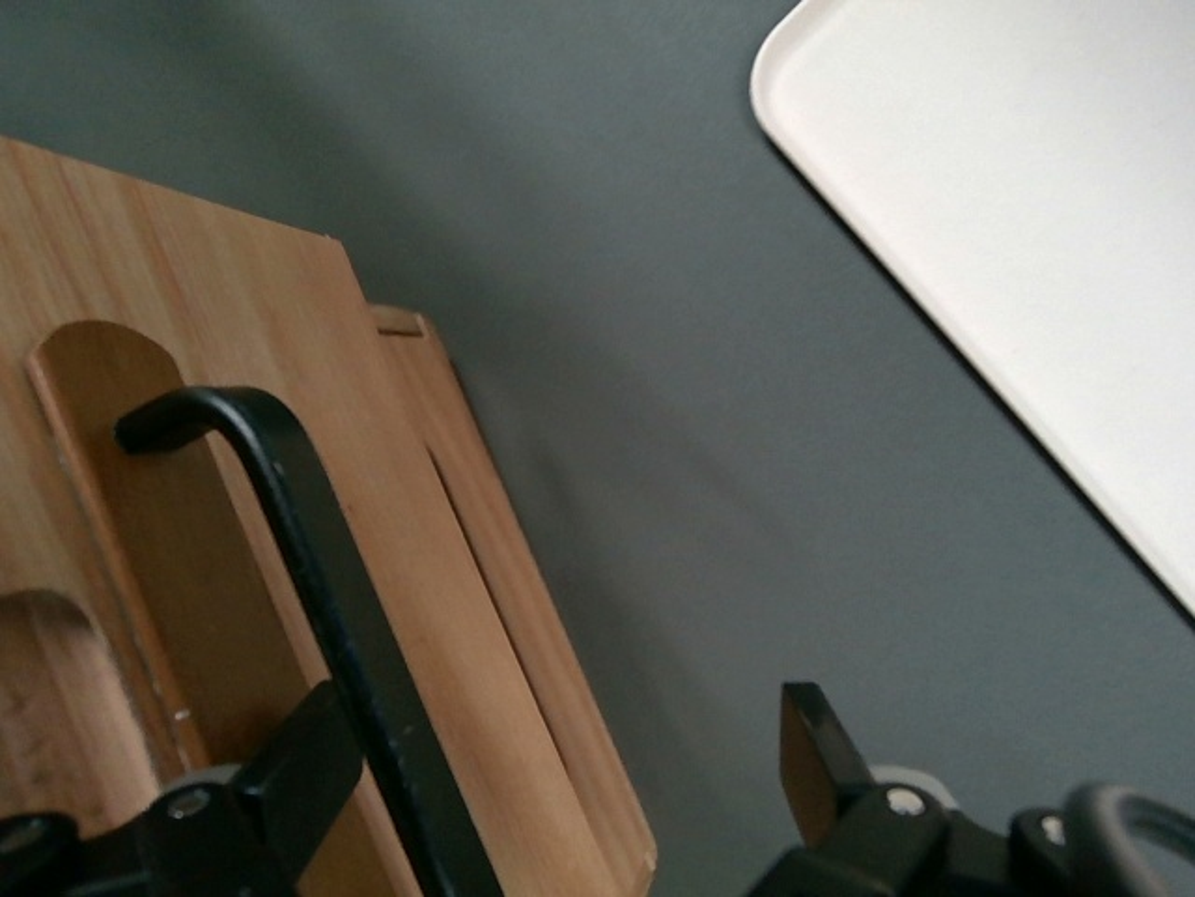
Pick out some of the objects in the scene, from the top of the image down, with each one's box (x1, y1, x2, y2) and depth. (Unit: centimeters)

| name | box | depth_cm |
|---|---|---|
| white tray | [751, 0, 1195, 609] | 31.9 |
| wooden box | [0, 142, 655, 897] | 13.1 |

